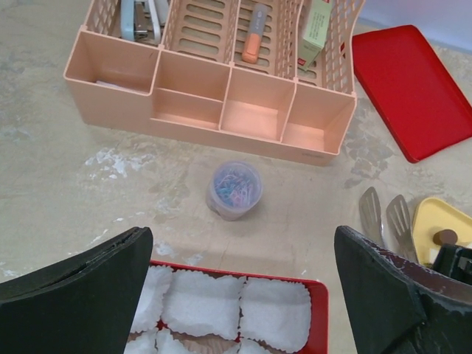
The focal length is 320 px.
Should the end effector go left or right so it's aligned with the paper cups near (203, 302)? left
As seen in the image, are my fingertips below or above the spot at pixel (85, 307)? Above.
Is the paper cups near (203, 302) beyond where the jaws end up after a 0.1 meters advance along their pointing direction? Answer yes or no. No.
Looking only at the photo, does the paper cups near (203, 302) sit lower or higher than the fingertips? Lower.
